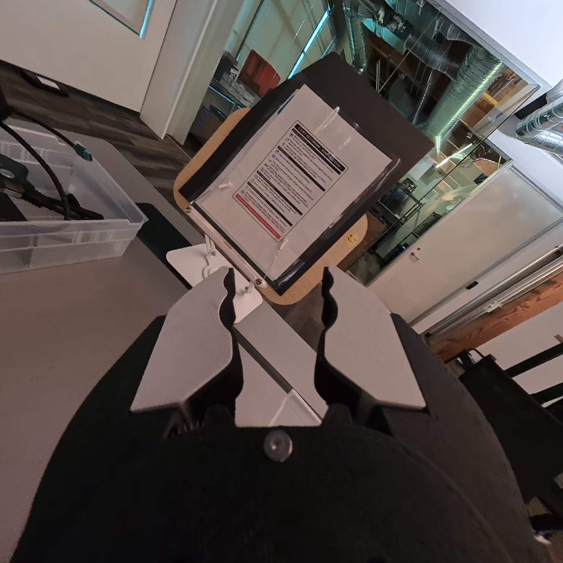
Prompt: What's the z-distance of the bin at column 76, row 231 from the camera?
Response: about 0.33 m

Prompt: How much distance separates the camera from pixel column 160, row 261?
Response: about 0.51 m

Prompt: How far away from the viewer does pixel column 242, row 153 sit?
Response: about 0.44 m

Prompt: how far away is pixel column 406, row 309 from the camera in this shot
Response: about 3.91 m

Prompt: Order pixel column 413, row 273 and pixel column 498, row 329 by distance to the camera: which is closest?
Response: pixel column 498, row 329

